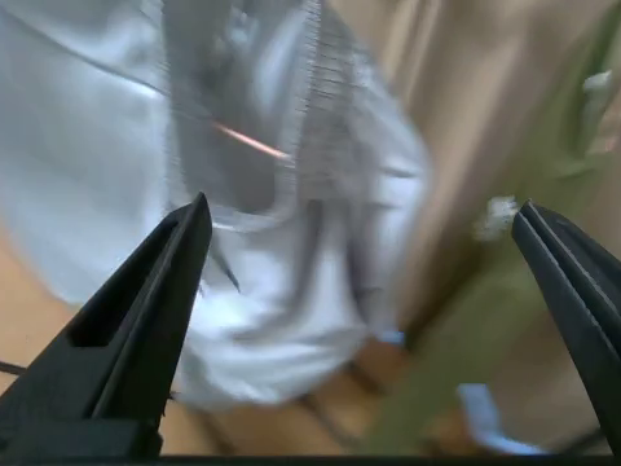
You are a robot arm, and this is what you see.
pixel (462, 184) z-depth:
77.9 centimeters
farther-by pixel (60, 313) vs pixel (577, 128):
57.0 centimeters
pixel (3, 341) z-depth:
107.9 centimeters
